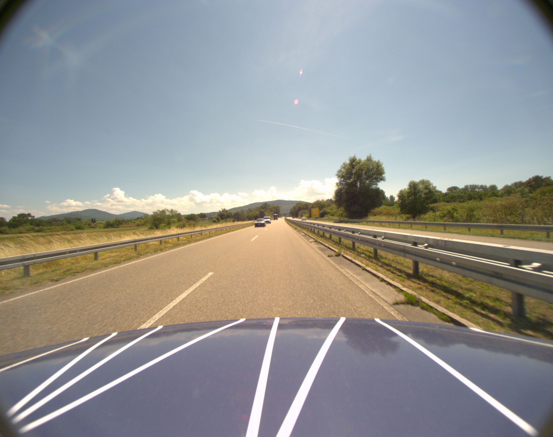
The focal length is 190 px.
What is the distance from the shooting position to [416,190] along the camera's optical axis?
1962 inches

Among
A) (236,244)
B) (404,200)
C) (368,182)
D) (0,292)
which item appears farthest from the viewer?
(404,200)

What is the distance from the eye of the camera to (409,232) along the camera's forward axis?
17.7 metres

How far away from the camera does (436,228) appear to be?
1880cm

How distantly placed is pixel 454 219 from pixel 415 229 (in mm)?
15268

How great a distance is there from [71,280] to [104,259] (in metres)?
4.06

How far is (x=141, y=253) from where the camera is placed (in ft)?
31.7

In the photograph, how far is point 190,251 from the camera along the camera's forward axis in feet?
33.6

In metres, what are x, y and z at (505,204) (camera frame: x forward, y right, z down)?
(18.97, 22.21, -1.57)

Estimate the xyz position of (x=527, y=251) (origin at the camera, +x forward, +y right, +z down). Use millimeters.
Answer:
(8110, 10425, 1266)

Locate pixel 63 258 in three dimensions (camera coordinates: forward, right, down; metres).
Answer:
(6.25, -6.87, 1.21)

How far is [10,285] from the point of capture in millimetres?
5145

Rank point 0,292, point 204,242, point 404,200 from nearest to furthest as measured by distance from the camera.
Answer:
point 0,292 < point 204,242 < point 404,200

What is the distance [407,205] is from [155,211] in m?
64.3

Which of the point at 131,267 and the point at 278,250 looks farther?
the point at 278,250

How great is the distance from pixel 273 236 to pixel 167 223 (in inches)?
1742

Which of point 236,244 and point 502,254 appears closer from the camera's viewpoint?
point 502,254

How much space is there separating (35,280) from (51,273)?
28.9 inches

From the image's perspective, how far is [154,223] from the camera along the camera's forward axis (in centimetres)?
4846

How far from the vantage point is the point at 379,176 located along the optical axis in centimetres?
4543

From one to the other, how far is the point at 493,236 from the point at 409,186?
44.6 m

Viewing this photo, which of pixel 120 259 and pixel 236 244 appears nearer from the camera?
pixel 120 259

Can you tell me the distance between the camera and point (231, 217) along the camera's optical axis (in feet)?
240
